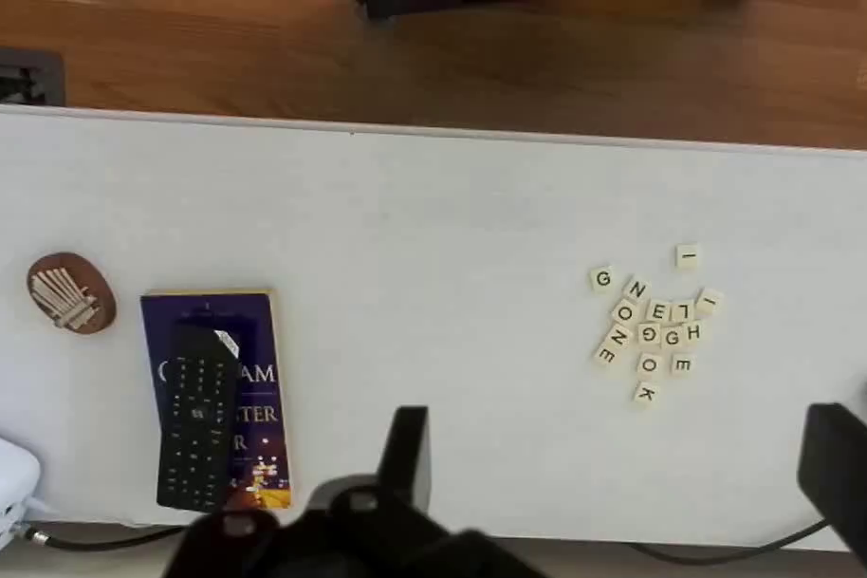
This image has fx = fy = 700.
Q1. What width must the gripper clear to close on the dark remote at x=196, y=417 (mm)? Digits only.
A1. 58

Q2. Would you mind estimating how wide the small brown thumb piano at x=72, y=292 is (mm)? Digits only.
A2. 75

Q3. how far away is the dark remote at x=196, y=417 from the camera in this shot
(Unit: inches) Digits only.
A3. 22.4

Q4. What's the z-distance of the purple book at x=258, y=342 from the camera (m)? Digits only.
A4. 0.571

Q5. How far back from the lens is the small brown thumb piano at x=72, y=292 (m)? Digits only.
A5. 0.588

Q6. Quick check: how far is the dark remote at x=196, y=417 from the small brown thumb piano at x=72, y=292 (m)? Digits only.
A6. 0.154

